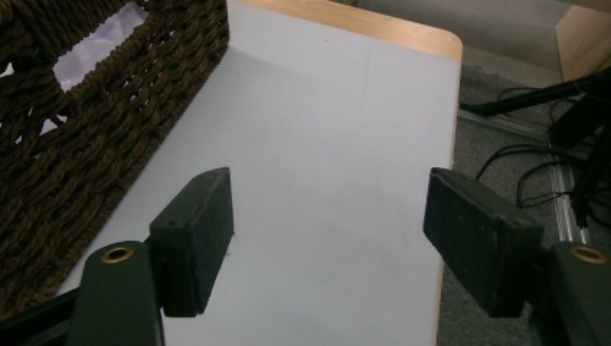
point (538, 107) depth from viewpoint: 1163 mm
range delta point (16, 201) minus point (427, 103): -132 mm
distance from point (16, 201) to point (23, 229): 14 mm
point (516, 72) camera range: 1280 mm
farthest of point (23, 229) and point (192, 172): point (192, 172)
